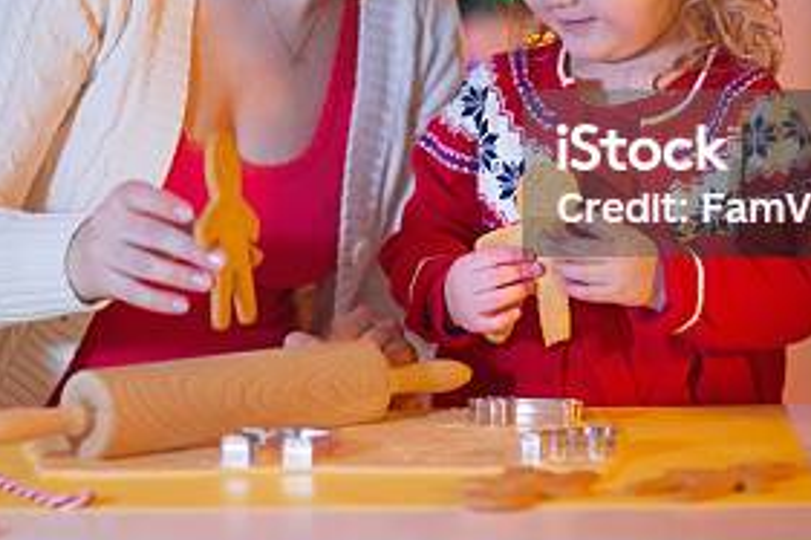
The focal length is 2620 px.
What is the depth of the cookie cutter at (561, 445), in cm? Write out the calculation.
Opposite edges: (517, 447), (615, 444)
True span across the line of sight ≈ 8.0 cm
Span in the image = √((615 − 517)² + (447 − 444)²) = 98 px
Depth = focal length × true span / span in the image = 2620 × 8.0 / 98 = 213.9 cm
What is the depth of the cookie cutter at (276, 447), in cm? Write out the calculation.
Opposite edges: (218, 449), (331, 449)
True span across the line of sight ≈ 9.0 cm
Span in the image = 331 − 218 = 113 px
Depth = focal length × true span / span in the image = 2620 × 9.0 / 113 = 208.7 cm
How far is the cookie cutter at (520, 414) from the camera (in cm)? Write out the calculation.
Opposite edges: (470, 413), (585, 415)
True span across the line of sight ≈ 9.8 cm
Span in the image = √((585 − 470)² + (415 − 413)²) = 115 px
Depth = focal length × true span / span in the image = 2620 × 9.8 / 115 = 223.3 cm
